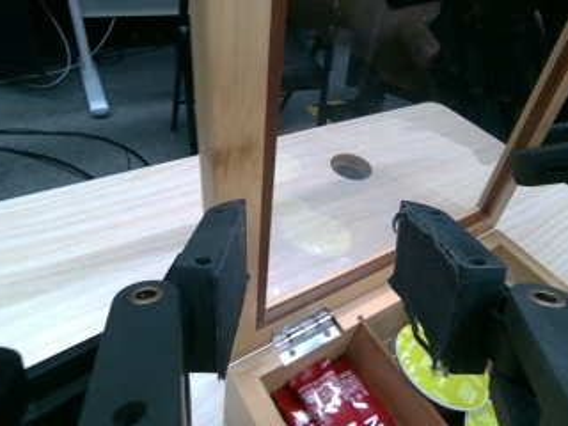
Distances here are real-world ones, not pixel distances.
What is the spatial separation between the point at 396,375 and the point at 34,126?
163.2 centimetres

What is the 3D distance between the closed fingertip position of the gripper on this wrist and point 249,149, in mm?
41

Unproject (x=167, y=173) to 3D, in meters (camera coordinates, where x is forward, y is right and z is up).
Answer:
(0.402, -0.120, 0.041)

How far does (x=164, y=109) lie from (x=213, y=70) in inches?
65.50

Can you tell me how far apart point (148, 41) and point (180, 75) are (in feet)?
3.68

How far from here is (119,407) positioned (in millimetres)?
48

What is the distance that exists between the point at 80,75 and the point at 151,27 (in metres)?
0.56

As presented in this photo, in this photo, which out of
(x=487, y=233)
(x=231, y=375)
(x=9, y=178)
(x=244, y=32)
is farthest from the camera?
(x=9, y=178)

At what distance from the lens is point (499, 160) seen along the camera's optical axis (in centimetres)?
25.8

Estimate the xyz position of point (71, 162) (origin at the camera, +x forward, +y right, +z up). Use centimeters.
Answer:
(132.5, -72.5, 17.3)

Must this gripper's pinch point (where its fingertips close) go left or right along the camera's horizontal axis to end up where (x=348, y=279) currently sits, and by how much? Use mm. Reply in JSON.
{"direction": "right", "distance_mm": 26}

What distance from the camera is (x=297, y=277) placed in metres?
0.20

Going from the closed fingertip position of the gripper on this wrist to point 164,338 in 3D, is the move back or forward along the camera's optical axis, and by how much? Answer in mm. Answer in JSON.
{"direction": "back", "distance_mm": 54}

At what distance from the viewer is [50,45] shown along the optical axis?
1.69 meters

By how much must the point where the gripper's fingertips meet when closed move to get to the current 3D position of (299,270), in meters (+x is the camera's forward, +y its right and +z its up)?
(0.086, -0.004, -0.022)

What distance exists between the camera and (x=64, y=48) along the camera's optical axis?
5.644ft

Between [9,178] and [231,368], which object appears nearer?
[231,368]

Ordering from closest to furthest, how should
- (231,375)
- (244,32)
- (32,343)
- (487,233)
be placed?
(244,32) < (231,375) < (32,343) < (487,233)

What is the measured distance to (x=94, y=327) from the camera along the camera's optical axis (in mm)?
273

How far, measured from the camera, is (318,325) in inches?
8.39

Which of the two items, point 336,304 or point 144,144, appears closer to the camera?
point 336,304

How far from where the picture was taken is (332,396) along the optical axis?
207 mm

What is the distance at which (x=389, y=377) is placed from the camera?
20.8cm

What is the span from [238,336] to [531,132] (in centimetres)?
21.3

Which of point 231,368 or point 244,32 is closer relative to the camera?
point 244,32

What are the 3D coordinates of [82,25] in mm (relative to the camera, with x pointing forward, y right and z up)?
(1598, -833, 775)

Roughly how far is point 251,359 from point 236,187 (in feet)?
0.33
